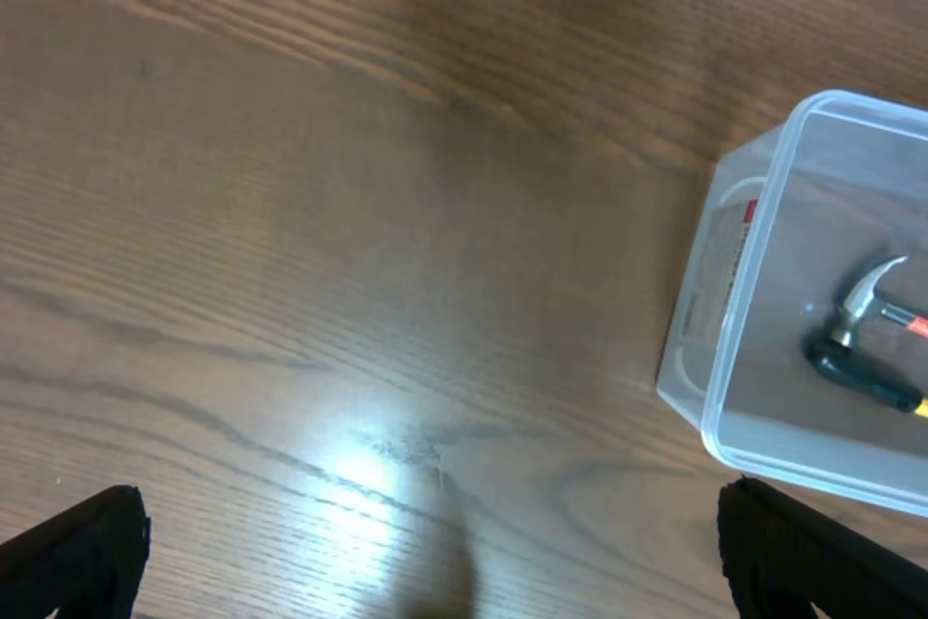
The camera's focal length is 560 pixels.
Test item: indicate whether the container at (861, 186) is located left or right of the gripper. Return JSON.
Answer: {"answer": "right"}
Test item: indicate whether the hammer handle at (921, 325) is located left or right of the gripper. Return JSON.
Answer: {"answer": "right"}
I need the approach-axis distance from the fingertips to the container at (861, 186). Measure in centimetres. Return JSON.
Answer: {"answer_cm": 28.5}
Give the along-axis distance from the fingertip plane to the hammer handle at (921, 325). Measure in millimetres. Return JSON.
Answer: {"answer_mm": 248}
